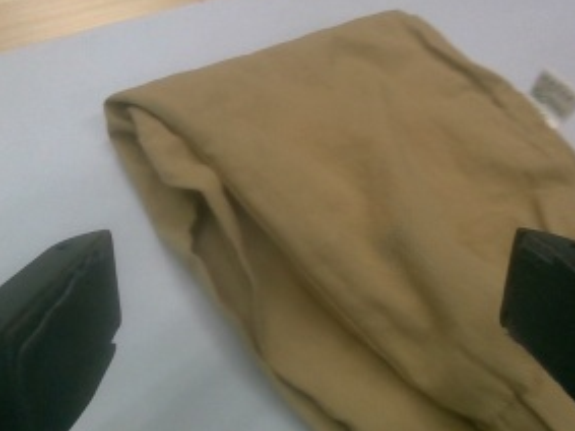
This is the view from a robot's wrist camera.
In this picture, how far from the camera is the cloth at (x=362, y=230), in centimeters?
16.1 cm
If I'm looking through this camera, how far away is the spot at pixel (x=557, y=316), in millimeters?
78 mm
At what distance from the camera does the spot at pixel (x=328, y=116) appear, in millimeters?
194 mm
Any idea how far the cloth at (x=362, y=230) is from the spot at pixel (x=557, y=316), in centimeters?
8.6 cm
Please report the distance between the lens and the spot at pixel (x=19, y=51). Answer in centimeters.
22.0 cm
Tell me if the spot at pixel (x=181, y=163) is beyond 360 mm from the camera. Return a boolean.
false
